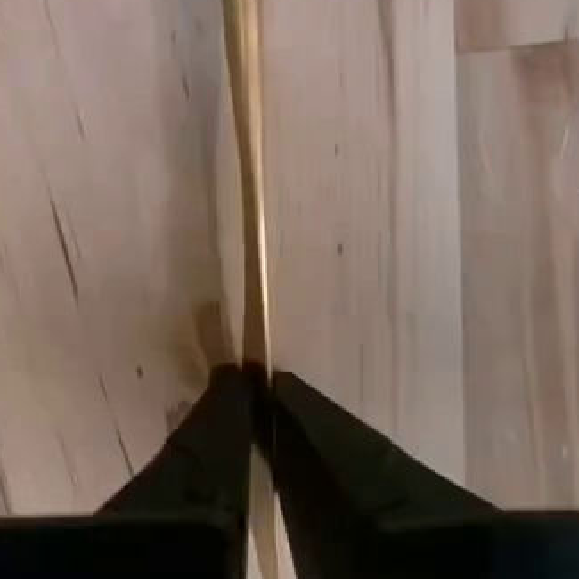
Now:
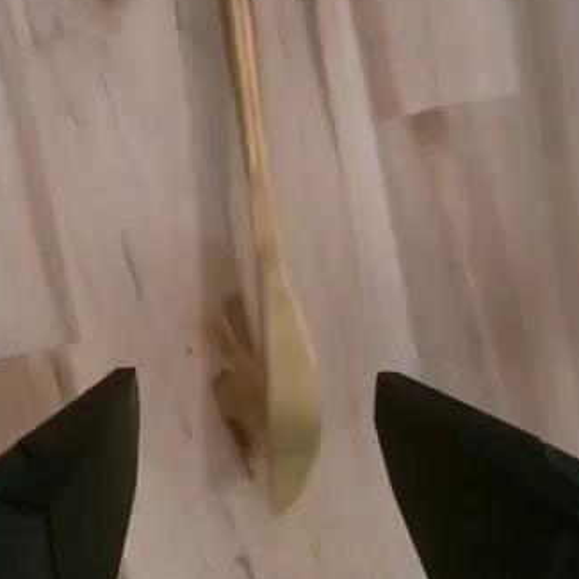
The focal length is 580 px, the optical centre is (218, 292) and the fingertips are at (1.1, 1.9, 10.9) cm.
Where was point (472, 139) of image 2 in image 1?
out of view
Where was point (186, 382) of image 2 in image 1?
[132, 409]
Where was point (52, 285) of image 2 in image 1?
out of view
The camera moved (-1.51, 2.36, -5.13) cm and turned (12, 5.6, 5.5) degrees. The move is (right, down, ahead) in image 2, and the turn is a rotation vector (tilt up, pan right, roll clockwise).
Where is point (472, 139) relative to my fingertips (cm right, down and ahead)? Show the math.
Same point in image 1: out of view, so can't triangulate
Depth ~ 15.9 cm
Right of the camera = (x - centre x) * depth / focal length = (472 - 218) * 15.9 / 580 = 7.0 cm
Down from the camera = (y - centre y) * depth / focal length = (139 - 292) * 15.9 / 580 = -4.2 cm
Offset = (right, down, depth) - fingertips = (7.0, -4.2, 15.9) - (1.1, 1.9, 10.9) = (5.9, -6.1, 5.0) cm
Between the fingers? no
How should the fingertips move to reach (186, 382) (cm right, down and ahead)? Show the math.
Same point in image 1: (132, 409)
Lens distortion: small
Corrected for the turn = (132, 409) rotated by (-12, -5.6, -5.5) degrees = (84, 558)
Shift in y = 558 - 382 = 176 px
Pixels from centre = 558 - 292 = 266 px
Depth = (focal length * move down - pixels from centre * move ahead) / shift = (580 * 2.36 - 266 * (-5.13)) / 176 = (1368.8 - (-1364.58)) / 176 = 2733.38 / 176 = 15.5 cm
Right of the camera = (x - centre x) * depth / focal length = (186 - 218) * 15.5 / 580 = -0.9 cm
Down from the camera = (y - centre y) * depth / focal length = (382 - 292) * 15.5 / 580 = 2.4 cm
Offset = (right, down, depth) - fingertips = (-0.9, 2.4, 15.5) - (1.1, 1.9, 10.9) = (-2.0, 0.5, 4.6) cm
Between the fingers? no
